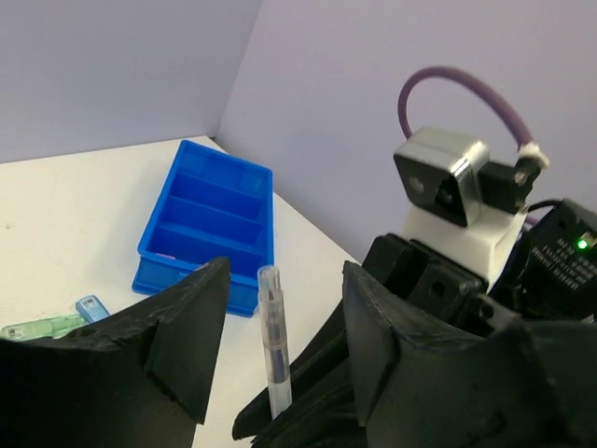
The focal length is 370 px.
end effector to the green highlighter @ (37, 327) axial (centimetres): 9.6
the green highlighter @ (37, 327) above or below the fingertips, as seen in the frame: below
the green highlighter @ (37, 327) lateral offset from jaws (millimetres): 303 to the left
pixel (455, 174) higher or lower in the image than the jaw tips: higher
